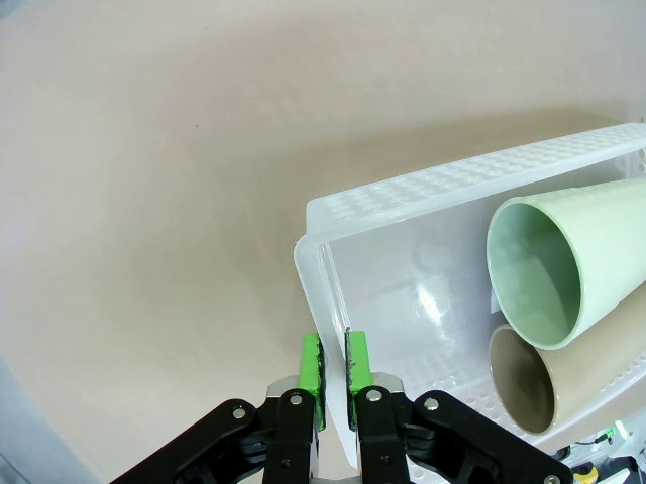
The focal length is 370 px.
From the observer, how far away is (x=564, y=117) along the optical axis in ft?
0.678

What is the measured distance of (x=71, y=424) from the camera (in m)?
0.326

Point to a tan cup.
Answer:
(535, 387)

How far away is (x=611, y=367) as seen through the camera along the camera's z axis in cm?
17.7

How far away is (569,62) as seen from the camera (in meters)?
0.191

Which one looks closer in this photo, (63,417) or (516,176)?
(516,176)

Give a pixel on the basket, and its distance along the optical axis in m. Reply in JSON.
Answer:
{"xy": [454, 182], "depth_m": 0.145}

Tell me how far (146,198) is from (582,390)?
0.312m

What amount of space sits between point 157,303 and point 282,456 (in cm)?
21.5

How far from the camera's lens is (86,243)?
9.36 inches

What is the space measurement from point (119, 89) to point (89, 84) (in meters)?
0.026

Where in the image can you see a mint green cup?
(565,262)

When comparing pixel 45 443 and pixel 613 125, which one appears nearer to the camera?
pixel 613 125

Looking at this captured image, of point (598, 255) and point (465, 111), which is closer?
point (598, 255)

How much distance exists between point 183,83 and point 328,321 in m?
0.167

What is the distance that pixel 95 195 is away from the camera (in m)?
0.224

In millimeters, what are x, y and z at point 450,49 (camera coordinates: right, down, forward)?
(79, -121, 193)

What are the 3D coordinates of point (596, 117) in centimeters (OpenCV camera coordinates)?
(20.3, -9.7, 20.5)

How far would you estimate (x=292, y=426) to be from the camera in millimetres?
89

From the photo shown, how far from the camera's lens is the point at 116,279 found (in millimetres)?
250
